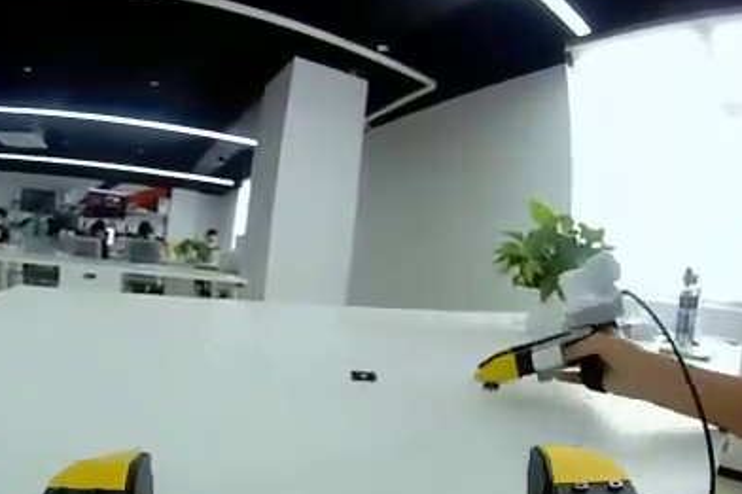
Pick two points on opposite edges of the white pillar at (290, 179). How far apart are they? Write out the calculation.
Physical size ≈ 86.6 cm
Edge pixels: (253, 176), (357, 186)
Size in the image = √((357 − 253)² + (186 − 176)²) = 104 px
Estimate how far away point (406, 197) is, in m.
3.654
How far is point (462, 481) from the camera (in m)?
0.230
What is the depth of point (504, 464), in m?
0.252
